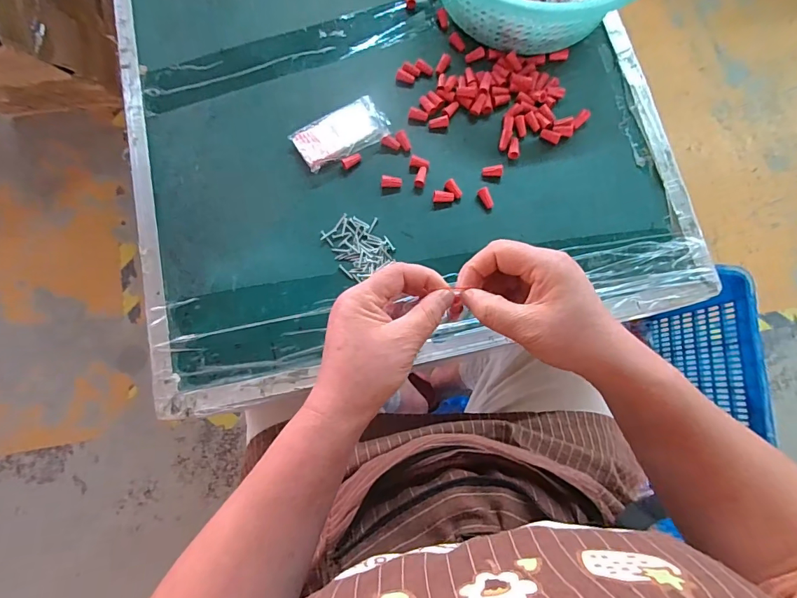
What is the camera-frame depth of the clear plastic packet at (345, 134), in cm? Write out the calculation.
Edge pixels: (300, 155), (383, 113)
Physical size across the line of sight ~ 10.5 cm
Size in the image = sqrt((383 - 300)**2 + (155 - 113)**2) = 93 px
Focal length ~ 430 px
Distance from the camera = focal length * physical size / size in the image = 430 * 10.5 / 93 = 48.5 cm
